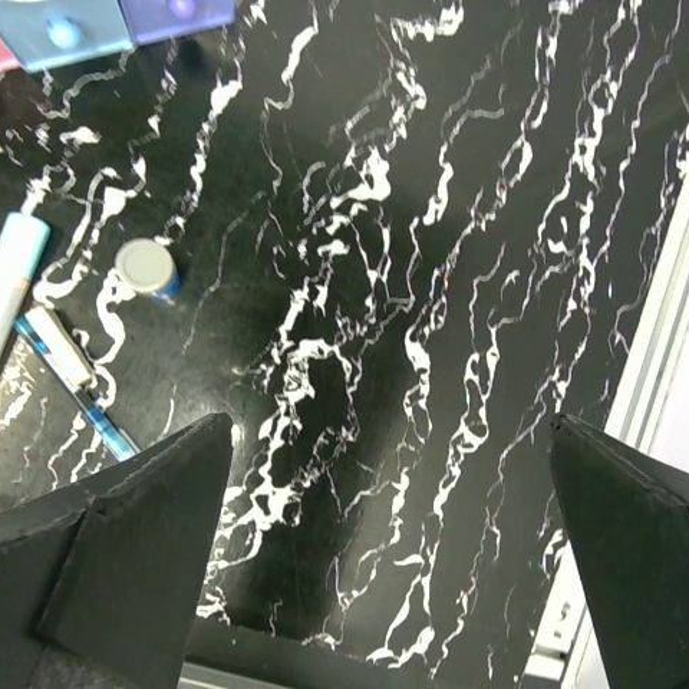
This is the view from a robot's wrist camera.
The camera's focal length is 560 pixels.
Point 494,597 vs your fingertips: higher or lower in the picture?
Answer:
Lower
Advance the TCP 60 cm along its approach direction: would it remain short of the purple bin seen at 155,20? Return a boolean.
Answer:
False
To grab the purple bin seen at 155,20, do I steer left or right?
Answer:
Left
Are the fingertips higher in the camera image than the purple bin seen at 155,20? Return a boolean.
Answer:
False
